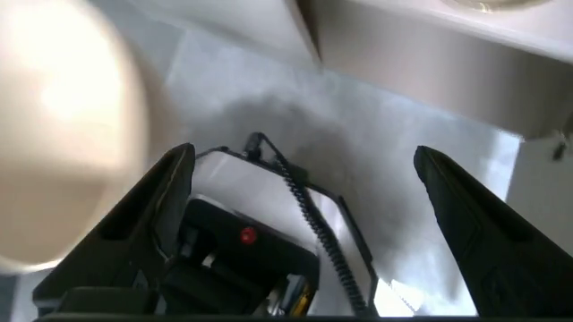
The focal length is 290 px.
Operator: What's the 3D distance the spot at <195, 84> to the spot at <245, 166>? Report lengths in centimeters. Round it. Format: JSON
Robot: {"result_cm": 40}
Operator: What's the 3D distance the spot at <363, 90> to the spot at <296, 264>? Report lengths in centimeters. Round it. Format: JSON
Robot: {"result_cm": 44}
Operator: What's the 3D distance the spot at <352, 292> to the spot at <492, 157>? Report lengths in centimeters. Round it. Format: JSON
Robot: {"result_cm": 45}
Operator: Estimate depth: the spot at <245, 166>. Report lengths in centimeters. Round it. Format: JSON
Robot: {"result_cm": 52}
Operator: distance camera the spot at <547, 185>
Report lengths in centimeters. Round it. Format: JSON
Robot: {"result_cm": 42}
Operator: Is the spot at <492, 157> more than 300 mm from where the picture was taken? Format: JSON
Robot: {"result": true}
